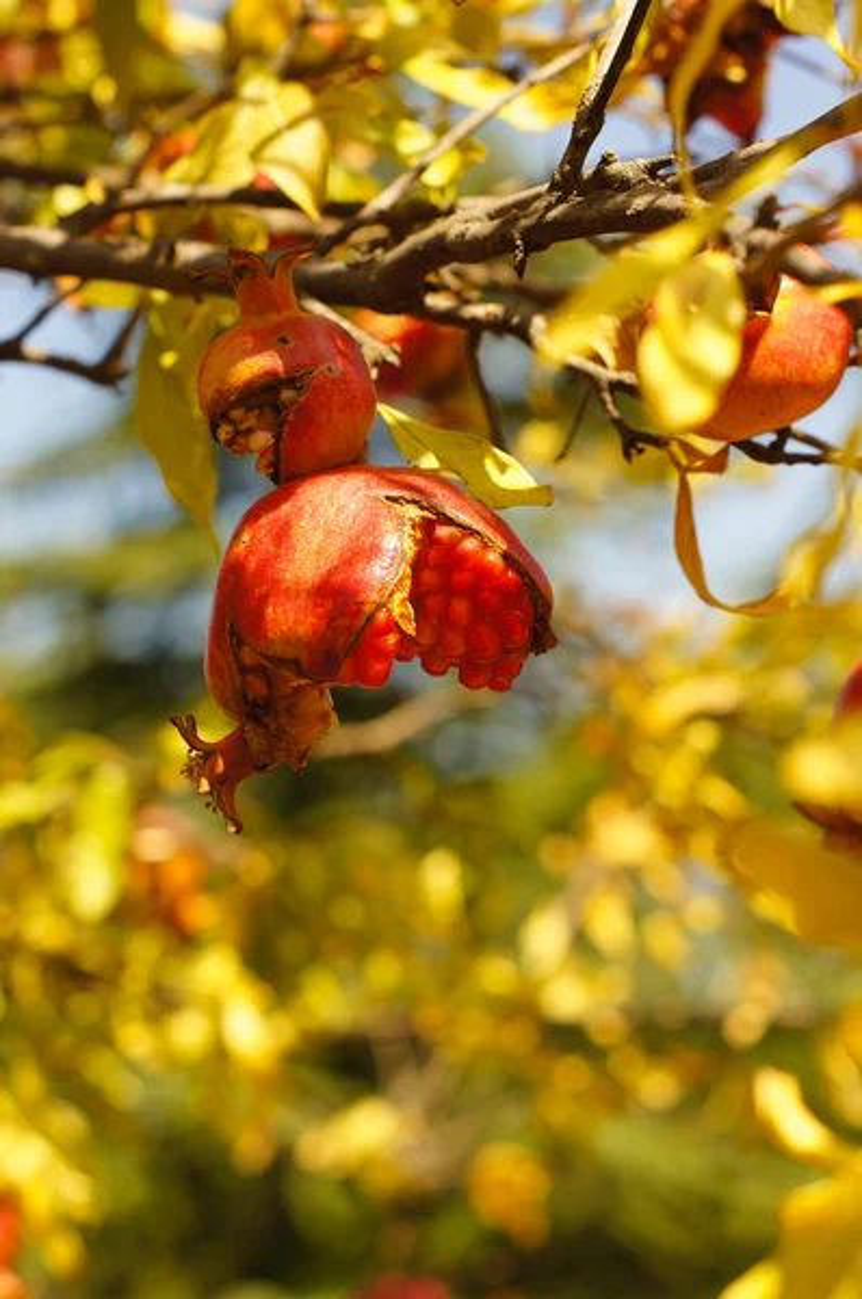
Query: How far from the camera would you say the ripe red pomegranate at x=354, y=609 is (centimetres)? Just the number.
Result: 47.4
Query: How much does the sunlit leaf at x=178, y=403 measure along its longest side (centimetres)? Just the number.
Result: 6.3
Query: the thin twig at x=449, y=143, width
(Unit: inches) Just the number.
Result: 0.2
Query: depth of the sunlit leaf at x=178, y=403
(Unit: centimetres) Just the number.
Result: 59.9
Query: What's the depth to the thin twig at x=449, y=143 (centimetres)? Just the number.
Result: 58.2
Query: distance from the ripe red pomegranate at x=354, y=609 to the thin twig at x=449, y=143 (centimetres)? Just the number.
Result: 16.9
